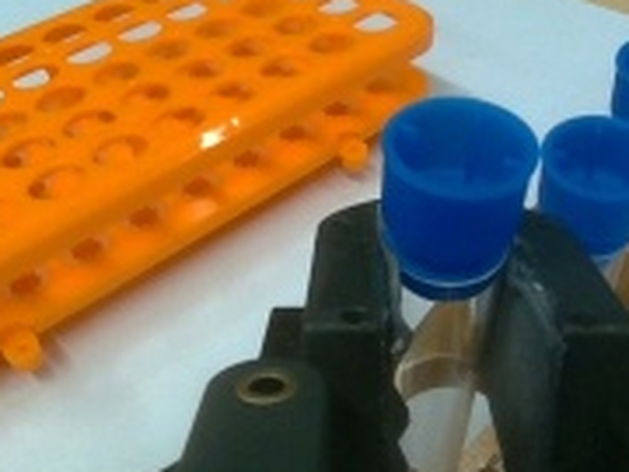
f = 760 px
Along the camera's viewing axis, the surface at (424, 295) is 82 millimetres out.
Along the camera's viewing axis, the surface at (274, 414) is 67 millimetres out.
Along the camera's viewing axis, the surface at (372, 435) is 78 millimetres out.
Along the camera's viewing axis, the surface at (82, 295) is 247 millimetres out.
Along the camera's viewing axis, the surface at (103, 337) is 257 millimetres out.
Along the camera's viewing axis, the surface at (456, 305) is 84 millimetres out.
